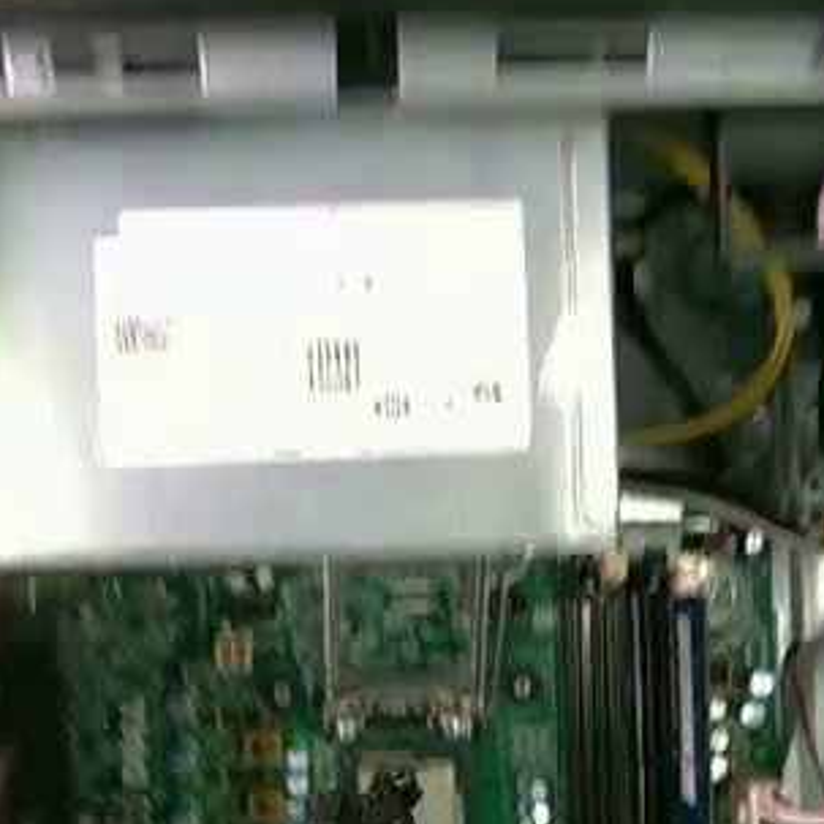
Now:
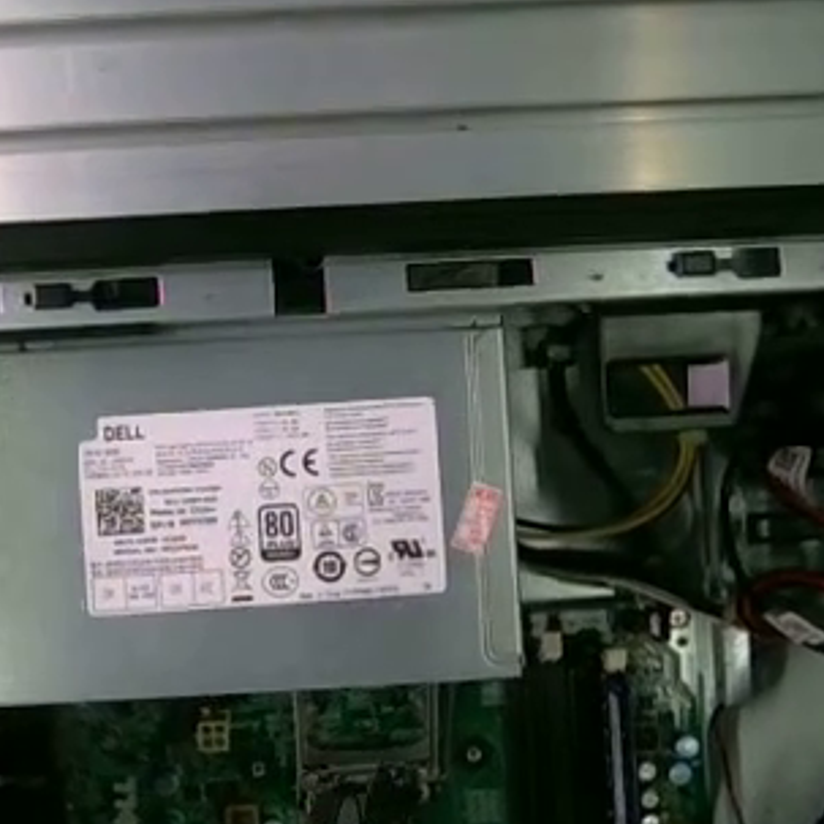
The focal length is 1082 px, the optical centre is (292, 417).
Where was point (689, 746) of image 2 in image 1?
[762, 685]
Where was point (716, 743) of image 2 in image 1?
[790, 685]
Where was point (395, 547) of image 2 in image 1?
[471, 390]
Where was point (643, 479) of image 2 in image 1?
[718, 385]
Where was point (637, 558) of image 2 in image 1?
[710, 473]
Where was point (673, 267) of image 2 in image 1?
[817, 56]
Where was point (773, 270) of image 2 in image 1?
out of view
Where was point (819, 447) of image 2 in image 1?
out of view
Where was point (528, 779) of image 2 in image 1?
[583, 714]
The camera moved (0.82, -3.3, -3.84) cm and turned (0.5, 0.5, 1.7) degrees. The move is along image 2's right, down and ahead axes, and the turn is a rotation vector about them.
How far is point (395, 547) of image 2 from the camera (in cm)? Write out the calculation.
Match in image 1: (471, 390)
Lens distortion: small
Without the rotation = (471, 390) rotated by (-0.5, -0.5, -1.7) degrees = (461, 394)
Shift in y = 394 − 547 = -153 px
Pixels from centre = 394 − 417 = -23 px
Depth = (focal length × move down − pixels from centre × move ahead) / shift = (1082 × (-3.3) − (-23) × (-3.84)) / (-153) = (-3570.6 − 88.32) / (-153) = -3658.92 / (-153) = 23.9 cm
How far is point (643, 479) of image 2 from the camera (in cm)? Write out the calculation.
Match in image 1: (718, 385)
Lens distortion: small
Without the rotation = (718, 385) rotated by (-0.5, -0.5, -1.7) degrees = (706, 382)
Shift in y = 382 − 479 = -97 px
Pixels from centre = 382 − 417 = -35 px
Depth = (focal length × move down − pixels from centre × move ahead) / shift = (1082 × (-3.3) − (-35) × (-3.84)) / (-97) = (-3570.6 − 134.4) / (-97) = -3705 / (-97) = 38.2 cm
